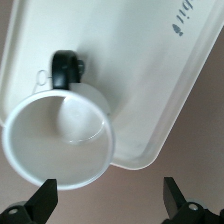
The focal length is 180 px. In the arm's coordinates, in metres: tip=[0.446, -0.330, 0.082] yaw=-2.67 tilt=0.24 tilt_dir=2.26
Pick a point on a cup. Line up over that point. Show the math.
Cup: at (58, 140)
Going straight down, the gripper lands at: (111, 137)
Gap right in the picture ≈ -0.062 m
Gap up in the picture ≈ 0.015 m
Picture right, in the arm's axes = (cos(yaw), sin(yaw)) = (cos(-2.67), sin(-2.67)) = (-0.891, -0.454)
Picture up, in the arm's axes = (-sin(yaw), cos(yaw)) = (0.454, -0.891)
Move = gap right × picture right + gap up × picture up = -0.062 × (-0.891, -0.454) + 0.015 × (0.454, -0.891) = (0.062, 0.015) m
New position = tip + move = (0.446, -0.330) + (0.062, 0.015) = (0.508, -0.315) m
Distance to move = √(0.062² + 0.015²) = 0.064 m
Lined up before the move (within 0.02 m)? 0.064 ≥ 0.02, so no
